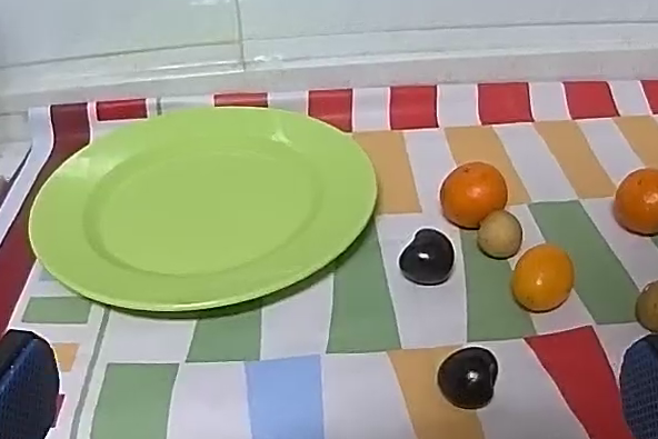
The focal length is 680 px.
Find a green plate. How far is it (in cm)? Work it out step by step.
Position in the image: (232, 202)
Edge pixels: (28, 233), (375, 184)
Apparent size = √((375 - 28)² + (233 - 184)²) = 350 px
Physical size ≈ 21.6 cm
Depth = focal length × physical size / apparent size = 680 × 21.6 / 350 = 42.0 cm
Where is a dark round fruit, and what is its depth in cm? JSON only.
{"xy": [467, 372], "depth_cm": 28.3}
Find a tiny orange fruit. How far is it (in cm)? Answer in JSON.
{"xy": [541, 282], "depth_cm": 32.9}
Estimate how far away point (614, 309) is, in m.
0.334
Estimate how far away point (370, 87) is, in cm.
53.2
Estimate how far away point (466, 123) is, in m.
0.520
